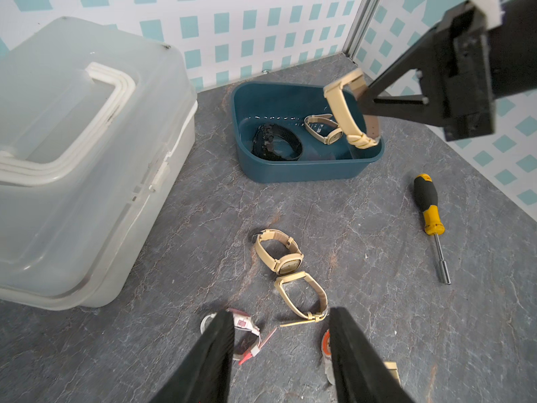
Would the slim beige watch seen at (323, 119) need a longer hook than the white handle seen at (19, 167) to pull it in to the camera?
yes
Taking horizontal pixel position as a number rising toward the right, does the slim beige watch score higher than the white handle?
yes
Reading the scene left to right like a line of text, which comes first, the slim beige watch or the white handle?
the white handle
